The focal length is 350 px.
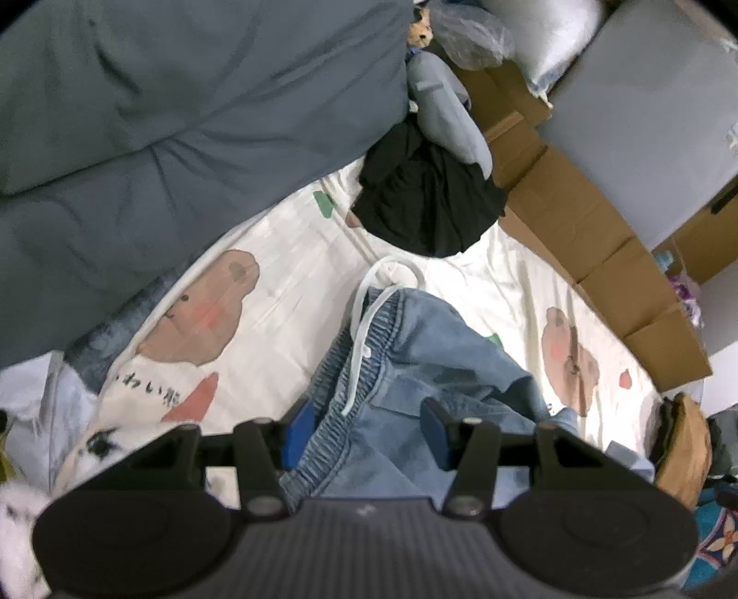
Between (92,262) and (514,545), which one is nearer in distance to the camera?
(514,545)

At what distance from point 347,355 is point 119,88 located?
0.37 metres

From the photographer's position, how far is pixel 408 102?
0.50m

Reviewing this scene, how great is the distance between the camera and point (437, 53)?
1.757 ft

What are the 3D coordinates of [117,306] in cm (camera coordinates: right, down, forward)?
(-28.4, -1.8, 31.9)

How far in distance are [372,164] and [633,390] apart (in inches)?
29.11

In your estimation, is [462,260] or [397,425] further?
[462,260]

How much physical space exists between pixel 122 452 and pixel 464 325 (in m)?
0.41

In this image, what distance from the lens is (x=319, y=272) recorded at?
45.7 centimetres

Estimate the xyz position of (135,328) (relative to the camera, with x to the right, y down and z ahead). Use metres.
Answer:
(-0.280, 0.008, 0.351)

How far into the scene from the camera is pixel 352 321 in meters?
0.42

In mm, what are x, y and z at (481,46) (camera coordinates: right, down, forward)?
(209, -503, 453)

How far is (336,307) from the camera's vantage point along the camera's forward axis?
443 millimetres

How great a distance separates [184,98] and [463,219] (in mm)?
442

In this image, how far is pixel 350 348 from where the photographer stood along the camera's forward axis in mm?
405

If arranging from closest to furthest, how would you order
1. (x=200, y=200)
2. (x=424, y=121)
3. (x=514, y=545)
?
(x=514, y=545), (x=200, y=200), (x=424, y=121)

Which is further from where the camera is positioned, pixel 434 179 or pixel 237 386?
pixel 434 179

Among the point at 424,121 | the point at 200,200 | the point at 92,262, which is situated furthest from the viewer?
the point at 424,121

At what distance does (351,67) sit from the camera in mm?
366

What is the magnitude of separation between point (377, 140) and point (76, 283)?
47.2 centimetres

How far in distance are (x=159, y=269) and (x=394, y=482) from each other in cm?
35.0

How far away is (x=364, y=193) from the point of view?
0.52 meters

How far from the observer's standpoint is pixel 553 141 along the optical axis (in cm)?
60.3
